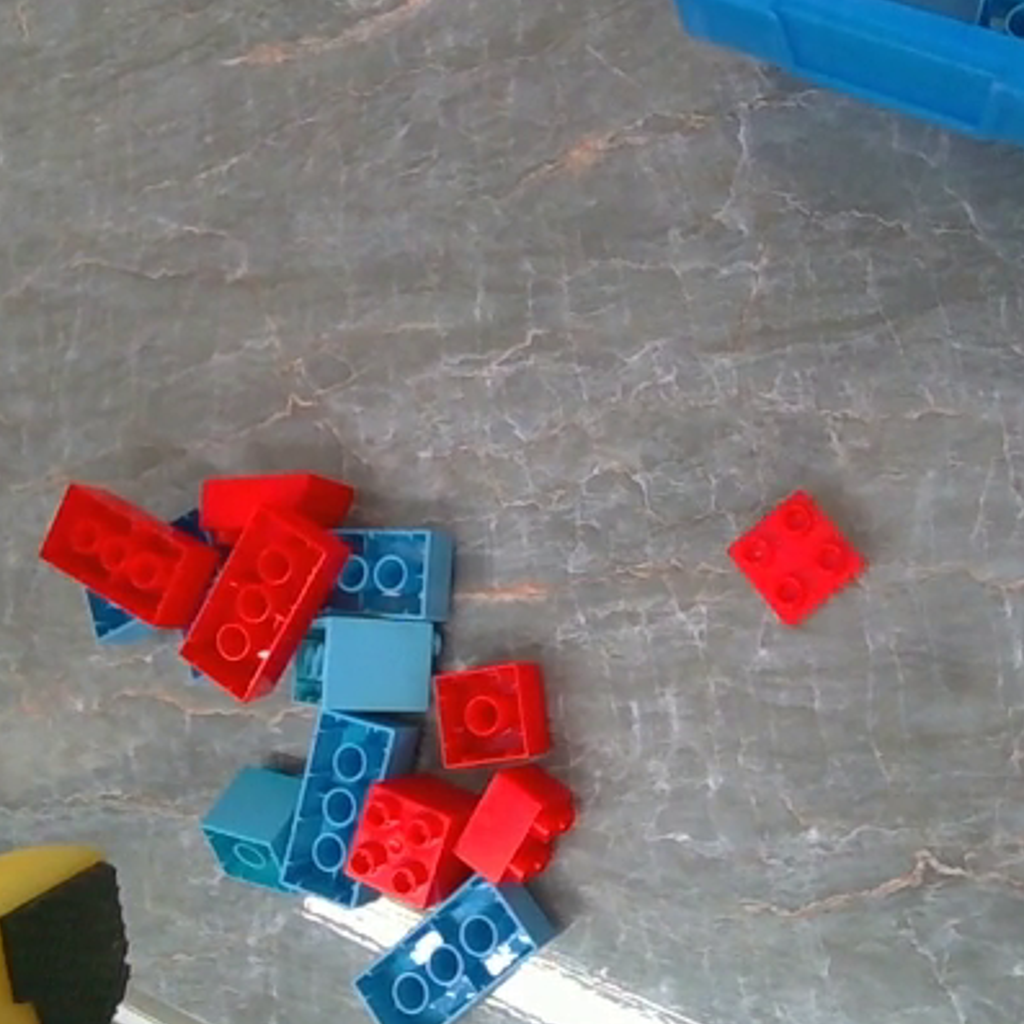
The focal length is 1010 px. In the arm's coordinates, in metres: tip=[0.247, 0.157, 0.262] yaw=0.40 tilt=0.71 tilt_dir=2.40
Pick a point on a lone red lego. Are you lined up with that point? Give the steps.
Lone red lego: pixel (795, 558)
Spot straight below the gripper: (846, 753)
Gap right in the picture ≈ -0.011 m
Gap up in the picture ≈ 0.061 m
Picture right, in the arm's axes = (cos(yaw), sin(yaw)) = (cos(0.40), sin(0.40)) = (0.921, 0.389)
Picture up, in the arm's axes = (-sin(yaw), cos(yaw)) = (-0.389, 0.921)
Move = gap right × picture right + gap up × picture up = -0.011 × (0.921, 0.389) + 0.061 × (-0.389, 0.921) = (-0.034, 0.052) m
Goal = tip + move = (0.247, 0.157) + (-0.034, 0.052) = (0.213, 0.209) m
Distance to move = √((-0.034)² + 0.052²) = 0.062 m
Lined up (within 0.02 m)? 0.062 ≥ 0.02, so no
